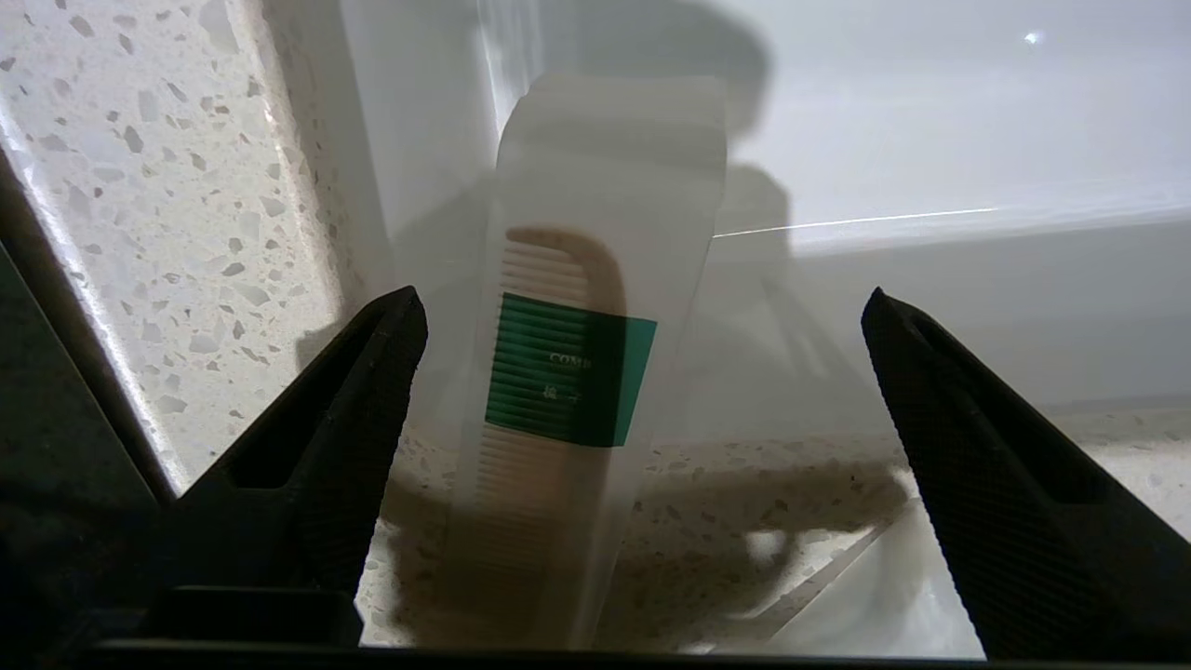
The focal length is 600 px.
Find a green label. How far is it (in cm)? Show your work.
Location: (572, 352)
Opposite edges: (494, 359), (639, 387)
Span in pixels = sqrt((639 - 494)^2 + (387 - 359)^2) = 148 px
Physical span ≈ 2.8 cm
Distance = focal length * physical span / span in pixels = 600 * 2.8 / 148 = 11.4 cm
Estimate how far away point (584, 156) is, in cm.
10.5
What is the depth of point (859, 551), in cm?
13.8
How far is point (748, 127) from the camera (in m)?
0.224
